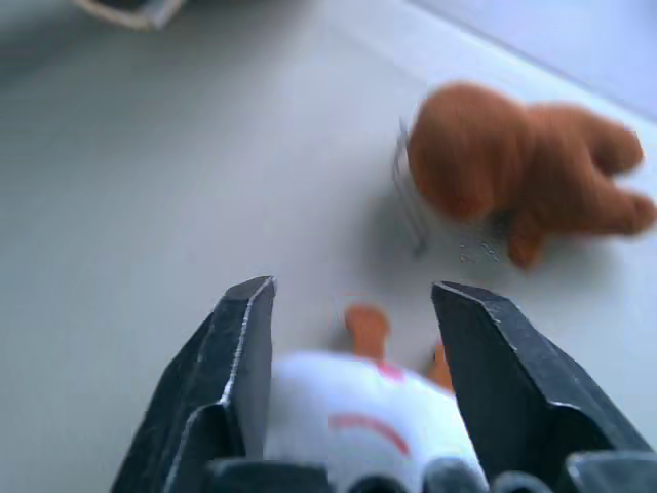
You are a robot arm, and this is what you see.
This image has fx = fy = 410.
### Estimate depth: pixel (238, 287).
0.086 metres

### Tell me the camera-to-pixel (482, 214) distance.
0.171 metres

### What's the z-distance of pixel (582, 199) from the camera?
0.161 metres

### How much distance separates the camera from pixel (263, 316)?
0.085 metres

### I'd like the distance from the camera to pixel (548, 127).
0.158 metres

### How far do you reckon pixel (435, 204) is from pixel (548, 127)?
0.052 metres

